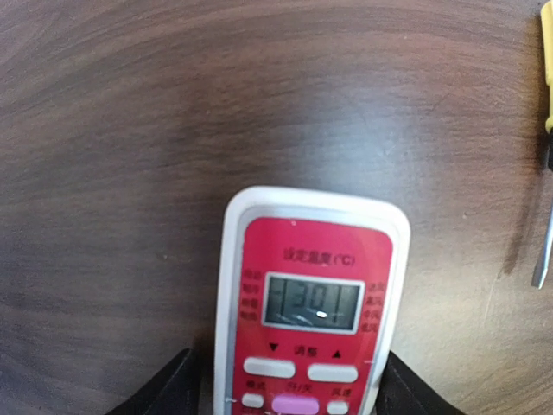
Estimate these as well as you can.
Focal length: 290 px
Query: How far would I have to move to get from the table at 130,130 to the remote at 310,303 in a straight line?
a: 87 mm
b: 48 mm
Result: a
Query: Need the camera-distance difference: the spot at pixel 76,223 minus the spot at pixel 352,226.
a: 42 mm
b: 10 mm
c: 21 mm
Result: c
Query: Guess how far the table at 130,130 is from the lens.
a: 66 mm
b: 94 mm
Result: b
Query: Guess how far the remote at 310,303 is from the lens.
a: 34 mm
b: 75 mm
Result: b
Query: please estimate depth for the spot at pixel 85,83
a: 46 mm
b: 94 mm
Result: b
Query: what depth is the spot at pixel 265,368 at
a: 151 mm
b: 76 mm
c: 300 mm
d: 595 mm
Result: b
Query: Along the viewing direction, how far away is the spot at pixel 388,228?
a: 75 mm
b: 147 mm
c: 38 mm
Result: a
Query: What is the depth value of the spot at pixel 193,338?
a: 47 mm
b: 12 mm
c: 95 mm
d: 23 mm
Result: c
